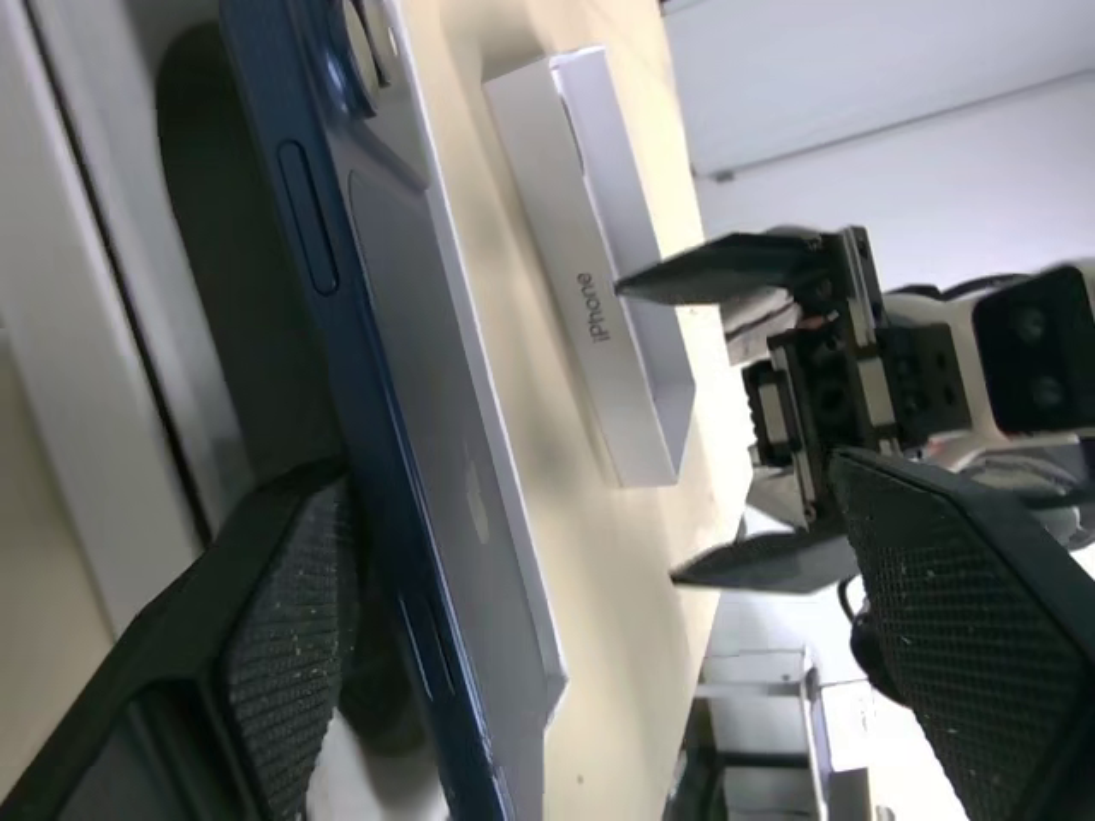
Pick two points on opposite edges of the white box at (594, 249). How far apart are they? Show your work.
True span ≈ 21.7 cm
Edges: (542, 60), (659, 484)
Apparent span = √((659 − 542)² + (484 − 60)²) = 440 px
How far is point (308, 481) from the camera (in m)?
0.08
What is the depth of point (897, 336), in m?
0.20
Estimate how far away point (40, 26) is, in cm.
8.2
